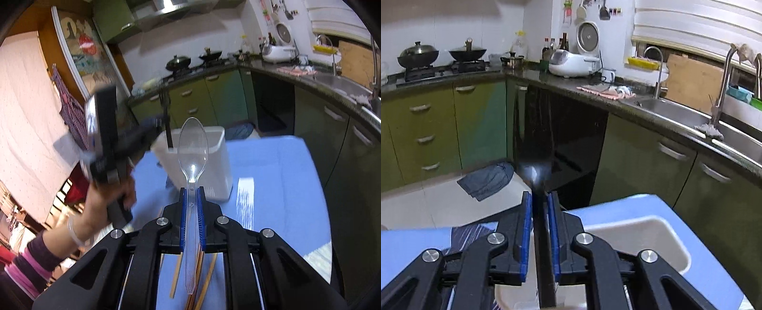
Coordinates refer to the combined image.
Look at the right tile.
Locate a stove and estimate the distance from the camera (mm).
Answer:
[438, 70], 1196 mm

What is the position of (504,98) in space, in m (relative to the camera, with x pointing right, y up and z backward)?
(-0.491, 0.424, -1.453)

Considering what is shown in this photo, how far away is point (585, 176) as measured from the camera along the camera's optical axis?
1.081 meters

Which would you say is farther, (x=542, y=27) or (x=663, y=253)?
(x=542, y=27)

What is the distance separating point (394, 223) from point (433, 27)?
61.99 inches

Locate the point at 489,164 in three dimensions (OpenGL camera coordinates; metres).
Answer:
(-0.686, -0.080, -1.671)

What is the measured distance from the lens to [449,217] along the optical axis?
1.152 meters

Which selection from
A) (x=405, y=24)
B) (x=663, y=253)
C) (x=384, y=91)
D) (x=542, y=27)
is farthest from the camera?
(x=542, y=27)

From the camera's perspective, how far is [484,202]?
1.351m

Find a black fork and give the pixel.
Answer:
[545,264]

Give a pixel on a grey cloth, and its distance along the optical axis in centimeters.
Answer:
[489,179], 155.7 centimeters

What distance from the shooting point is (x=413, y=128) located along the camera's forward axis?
3.454ft

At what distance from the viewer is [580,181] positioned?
1115 millimetres

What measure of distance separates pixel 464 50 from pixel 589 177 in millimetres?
1197

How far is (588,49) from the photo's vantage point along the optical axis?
138.9cm

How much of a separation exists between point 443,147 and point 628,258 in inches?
59.82

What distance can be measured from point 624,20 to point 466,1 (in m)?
1.354

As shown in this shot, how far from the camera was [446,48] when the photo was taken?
4.592ft

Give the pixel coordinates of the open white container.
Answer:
(642,230)

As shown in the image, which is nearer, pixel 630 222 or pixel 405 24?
pixel 630 222

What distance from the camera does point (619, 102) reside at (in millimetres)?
865

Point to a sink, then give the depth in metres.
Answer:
(676, 111), 0.900 metres
